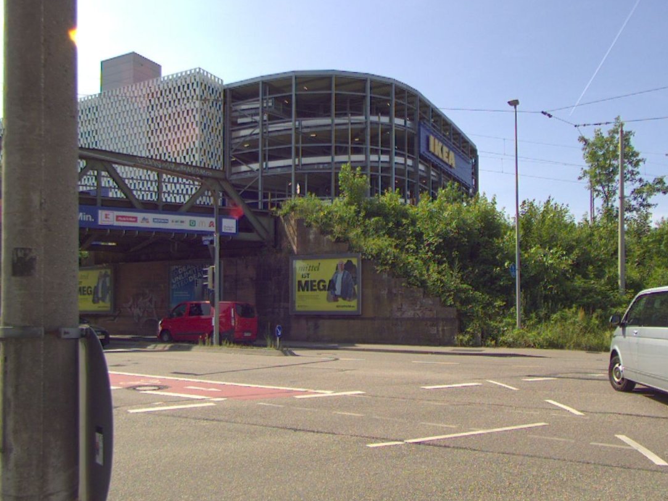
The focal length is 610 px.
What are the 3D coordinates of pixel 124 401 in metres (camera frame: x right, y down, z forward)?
(-3.52, 2.44, 9.90)

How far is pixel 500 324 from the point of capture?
2663 cm

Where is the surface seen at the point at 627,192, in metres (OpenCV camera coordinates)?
(16.42, -3.09, 35.31)

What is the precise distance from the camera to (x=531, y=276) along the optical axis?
28972mm

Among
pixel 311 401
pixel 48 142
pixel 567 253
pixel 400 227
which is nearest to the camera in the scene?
pixel 48 142

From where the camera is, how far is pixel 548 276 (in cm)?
2827

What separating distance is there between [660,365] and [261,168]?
219ft

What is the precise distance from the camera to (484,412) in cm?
898

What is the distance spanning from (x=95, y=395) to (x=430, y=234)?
72.1 ft

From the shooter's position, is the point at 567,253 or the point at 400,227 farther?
the point at 400,227

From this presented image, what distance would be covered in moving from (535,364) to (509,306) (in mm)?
11123

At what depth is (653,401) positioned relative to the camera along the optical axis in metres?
10.2

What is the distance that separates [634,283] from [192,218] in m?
21.7

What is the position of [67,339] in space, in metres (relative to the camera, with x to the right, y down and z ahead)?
(-0.81, 0.26, 1.79)

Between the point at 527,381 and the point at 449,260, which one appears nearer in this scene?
the point at 527,381

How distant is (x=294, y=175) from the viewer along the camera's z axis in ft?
256

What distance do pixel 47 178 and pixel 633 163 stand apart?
37.9 meters

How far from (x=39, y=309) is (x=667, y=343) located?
9678mm

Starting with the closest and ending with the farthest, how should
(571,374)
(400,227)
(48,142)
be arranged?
(48,142), (571,374), (400,227)

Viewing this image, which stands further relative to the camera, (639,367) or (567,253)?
(567,253)

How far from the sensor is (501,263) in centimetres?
2879

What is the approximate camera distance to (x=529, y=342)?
25642mm

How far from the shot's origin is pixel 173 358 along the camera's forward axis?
17521mm
